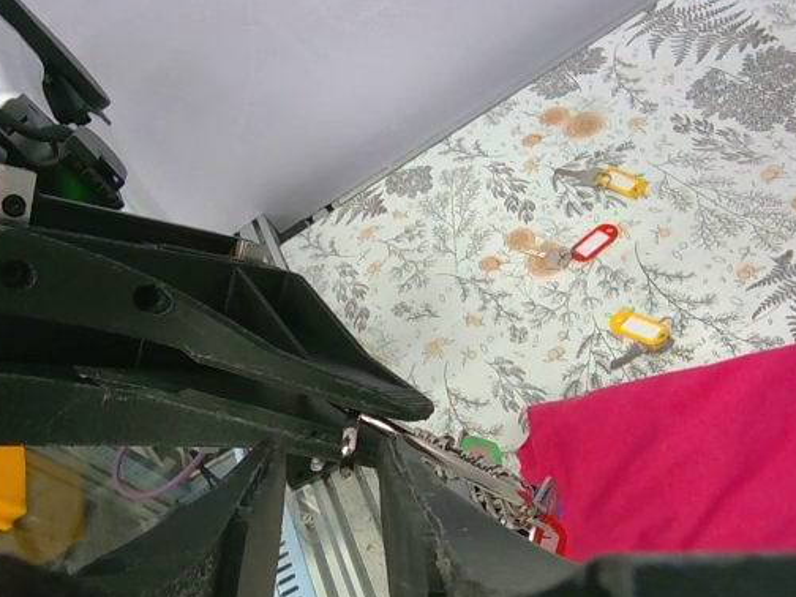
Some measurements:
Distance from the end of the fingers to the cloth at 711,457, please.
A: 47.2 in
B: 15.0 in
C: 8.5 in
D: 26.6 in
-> B
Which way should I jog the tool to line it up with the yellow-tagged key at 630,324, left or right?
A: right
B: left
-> A
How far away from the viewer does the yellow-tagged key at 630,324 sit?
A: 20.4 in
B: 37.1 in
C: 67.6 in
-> A
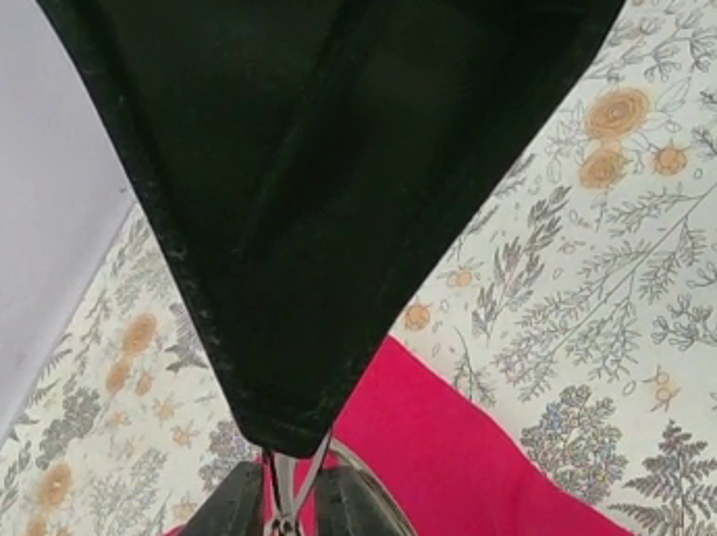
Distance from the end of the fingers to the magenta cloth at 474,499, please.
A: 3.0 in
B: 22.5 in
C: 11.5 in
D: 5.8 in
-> C
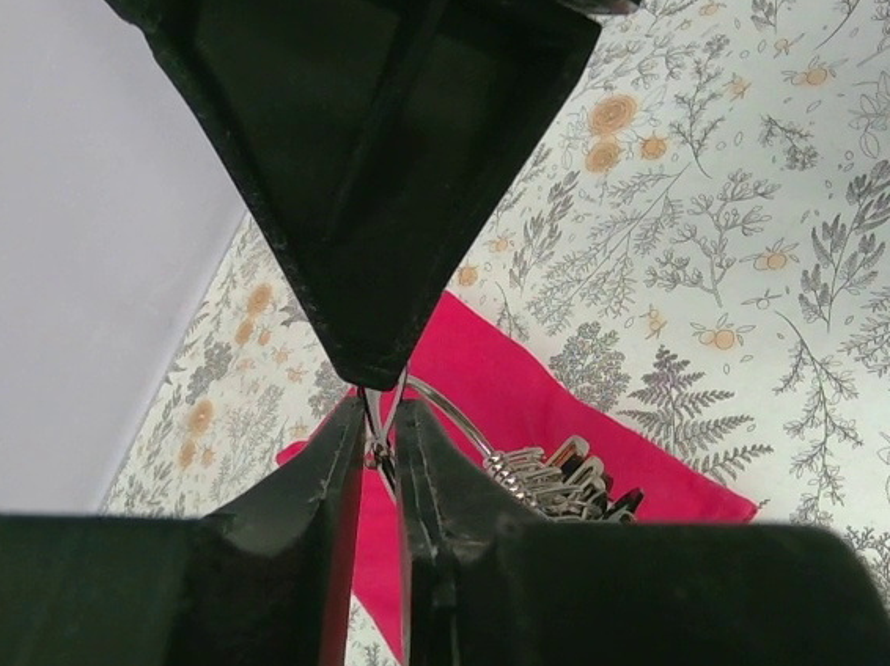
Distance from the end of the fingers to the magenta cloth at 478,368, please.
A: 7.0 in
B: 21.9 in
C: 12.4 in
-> C
